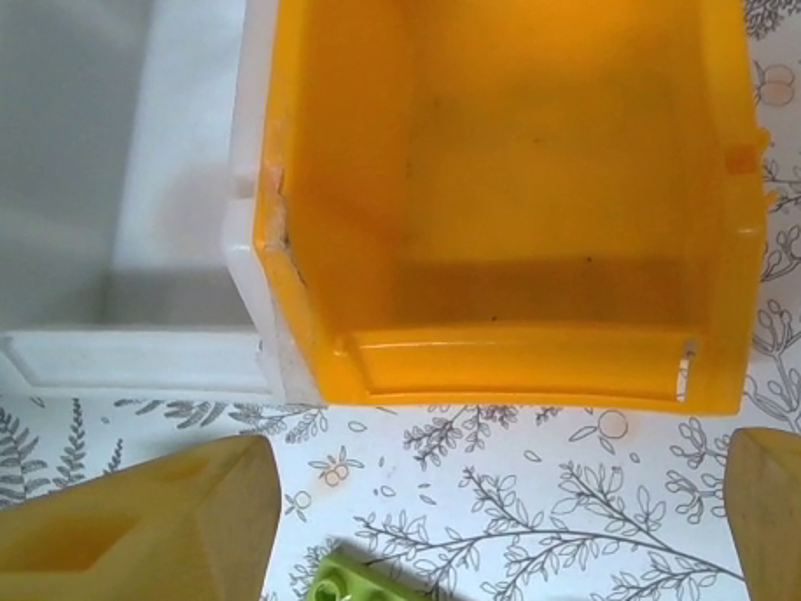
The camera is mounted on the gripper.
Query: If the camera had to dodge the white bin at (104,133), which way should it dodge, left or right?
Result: Right.
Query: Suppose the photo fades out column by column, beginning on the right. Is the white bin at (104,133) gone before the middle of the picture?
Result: No.
